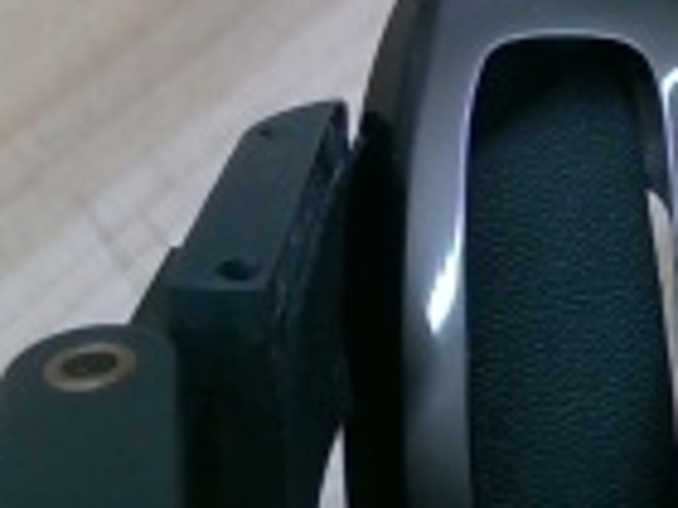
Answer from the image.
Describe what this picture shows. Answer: A close-up, slightly blurry view of dark gripper parts on the left beside a glossy grey frame around a black textured panel, with a pale, wood-like surface behind them.
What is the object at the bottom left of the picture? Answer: It is a dark, rounded part with a metal-ringed hole in its top, probably part of the gripper.
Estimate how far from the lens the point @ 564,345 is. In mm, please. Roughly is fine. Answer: 93mm
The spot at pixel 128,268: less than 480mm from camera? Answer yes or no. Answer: Yes
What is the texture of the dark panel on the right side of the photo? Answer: Finely grained, like leather
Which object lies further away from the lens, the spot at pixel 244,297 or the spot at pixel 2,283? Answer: The spot at pixel 2,283
